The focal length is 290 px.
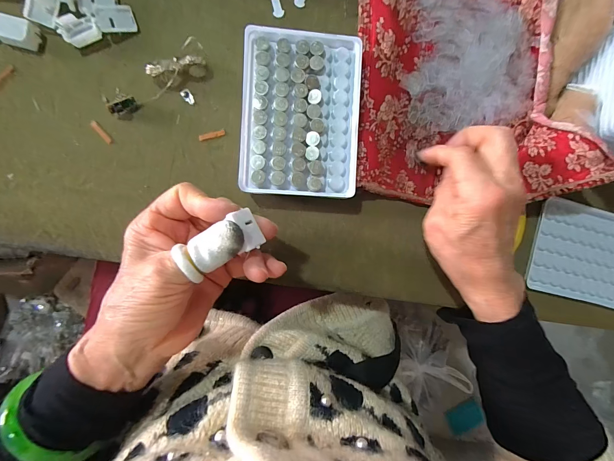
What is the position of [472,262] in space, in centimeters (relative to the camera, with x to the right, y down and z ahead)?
(12.4, 2.4, 21.8)

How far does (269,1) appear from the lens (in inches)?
10.09

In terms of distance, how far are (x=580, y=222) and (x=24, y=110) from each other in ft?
1.707

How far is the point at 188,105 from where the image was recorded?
0.814 ft

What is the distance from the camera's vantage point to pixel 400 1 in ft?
0.854

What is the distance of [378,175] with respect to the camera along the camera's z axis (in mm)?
255

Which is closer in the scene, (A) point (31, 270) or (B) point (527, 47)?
(B) point (527, 47)

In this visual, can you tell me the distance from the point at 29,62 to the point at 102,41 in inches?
2.38

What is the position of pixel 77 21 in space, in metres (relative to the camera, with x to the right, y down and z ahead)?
(-0.182, -0.165, 0.230)

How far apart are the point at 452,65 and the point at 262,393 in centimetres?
31.2

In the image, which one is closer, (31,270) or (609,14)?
(609,14)

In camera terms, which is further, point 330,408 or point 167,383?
point 167,383

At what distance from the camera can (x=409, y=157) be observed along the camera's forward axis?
266mm

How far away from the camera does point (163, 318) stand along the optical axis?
0.173 m

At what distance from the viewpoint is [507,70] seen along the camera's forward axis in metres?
0.266

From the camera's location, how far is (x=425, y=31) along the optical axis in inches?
10.36

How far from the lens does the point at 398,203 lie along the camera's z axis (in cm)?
27.4

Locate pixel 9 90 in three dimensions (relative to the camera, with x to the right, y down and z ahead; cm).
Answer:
(-23.9, -11.2, 23.3)

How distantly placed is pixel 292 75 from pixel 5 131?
237 mm

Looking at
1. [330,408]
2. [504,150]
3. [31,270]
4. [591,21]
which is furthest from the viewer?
[31,270]

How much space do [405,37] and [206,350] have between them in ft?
1.111

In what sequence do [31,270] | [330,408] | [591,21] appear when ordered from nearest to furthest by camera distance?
[330,408] → [591,21] → [31,270]

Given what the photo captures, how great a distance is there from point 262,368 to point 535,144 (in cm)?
30.4
